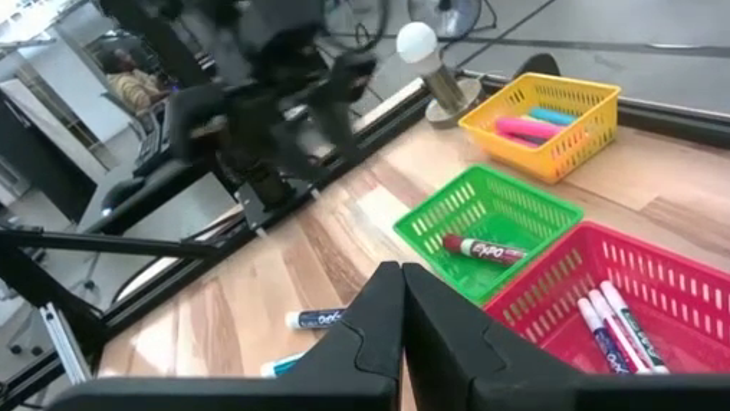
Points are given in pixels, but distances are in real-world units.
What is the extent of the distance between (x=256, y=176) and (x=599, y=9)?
2.817 metres

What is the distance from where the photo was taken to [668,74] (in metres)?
1.977

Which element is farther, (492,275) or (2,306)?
(2,306)

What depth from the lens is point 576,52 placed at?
2.520 metres

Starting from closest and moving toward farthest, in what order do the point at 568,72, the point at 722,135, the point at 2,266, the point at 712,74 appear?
the point at 722,135 < the point at 2,266 < the point at 712,74 < the point at 568,72

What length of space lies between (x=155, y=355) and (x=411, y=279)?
0.622 meters

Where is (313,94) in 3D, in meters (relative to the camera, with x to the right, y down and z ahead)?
(-0.041, -0.090, 0.373)

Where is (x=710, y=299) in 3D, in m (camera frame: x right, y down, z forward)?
(0.200, 0.054, 0.273)

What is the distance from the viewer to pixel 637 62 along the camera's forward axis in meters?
2.167

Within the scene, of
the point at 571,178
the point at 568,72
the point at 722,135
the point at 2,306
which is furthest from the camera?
the point at 2,306

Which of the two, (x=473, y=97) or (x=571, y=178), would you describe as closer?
(x=571, y=178)

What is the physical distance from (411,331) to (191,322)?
0.613 m

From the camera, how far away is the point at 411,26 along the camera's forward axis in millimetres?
645

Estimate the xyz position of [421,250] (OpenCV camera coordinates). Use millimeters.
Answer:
(52, 42, 434)

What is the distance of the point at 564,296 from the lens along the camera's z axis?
0.346 metres

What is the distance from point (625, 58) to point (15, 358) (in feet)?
12.818

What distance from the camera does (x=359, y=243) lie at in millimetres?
576

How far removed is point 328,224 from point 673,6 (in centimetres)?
259.0

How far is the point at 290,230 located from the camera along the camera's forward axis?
27.44 inches

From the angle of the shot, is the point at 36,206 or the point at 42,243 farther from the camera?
the point at 36,206

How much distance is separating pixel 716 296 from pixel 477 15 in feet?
11.687

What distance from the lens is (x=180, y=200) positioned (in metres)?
1.106

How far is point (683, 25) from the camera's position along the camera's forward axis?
2.194 metres
